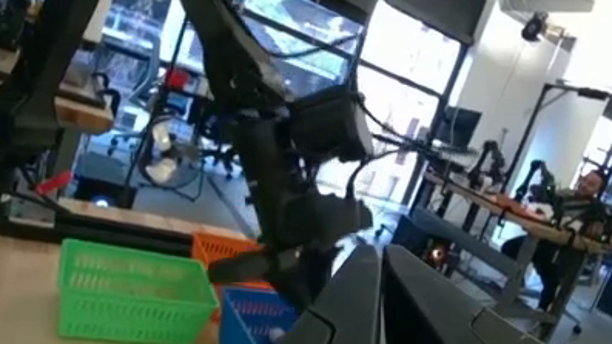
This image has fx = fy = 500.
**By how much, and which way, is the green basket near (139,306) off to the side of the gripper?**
left by 20.3 cm

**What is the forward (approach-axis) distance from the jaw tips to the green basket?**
30.9 cm

